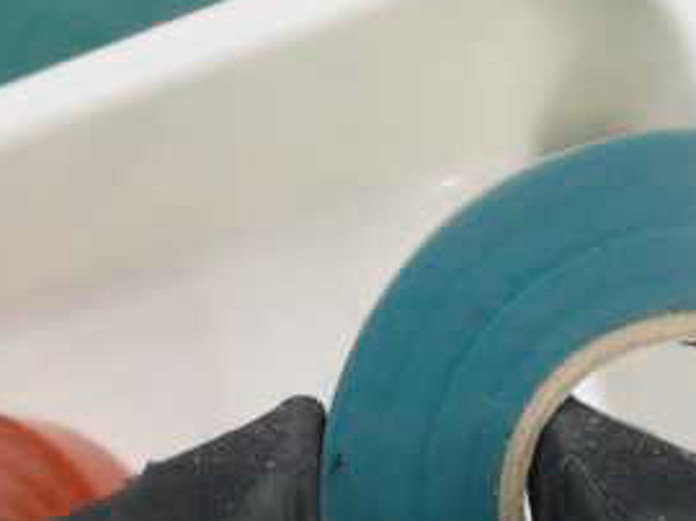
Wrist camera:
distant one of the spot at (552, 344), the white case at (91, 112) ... The white case at (91, 112).
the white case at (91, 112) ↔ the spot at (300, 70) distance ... 3.1cm.
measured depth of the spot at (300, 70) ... 23.7cm.
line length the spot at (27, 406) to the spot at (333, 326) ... 5.8cm.
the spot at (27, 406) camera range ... 28.5cm.
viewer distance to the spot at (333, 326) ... 26.8cm.
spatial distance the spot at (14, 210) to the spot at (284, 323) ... 4.7cm.
